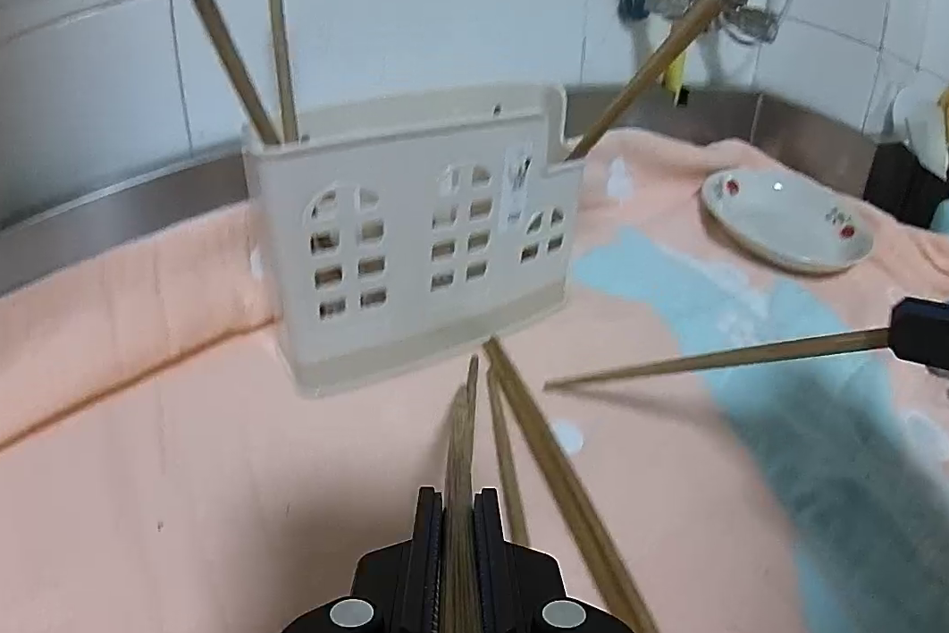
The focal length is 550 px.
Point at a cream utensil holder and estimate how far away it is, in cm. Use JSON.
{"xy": [418, 253], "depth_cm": 27.7}
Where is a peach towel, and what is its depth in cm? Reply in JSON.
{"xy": [114, 468], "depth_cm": 25.2}
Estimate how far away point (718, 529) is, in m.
0.237
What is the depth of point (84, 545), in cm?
21.5
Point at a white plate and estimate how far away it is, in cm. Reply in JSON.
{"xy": [785, 222], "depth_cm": 48.2}
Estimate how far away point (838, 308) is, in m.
0.384
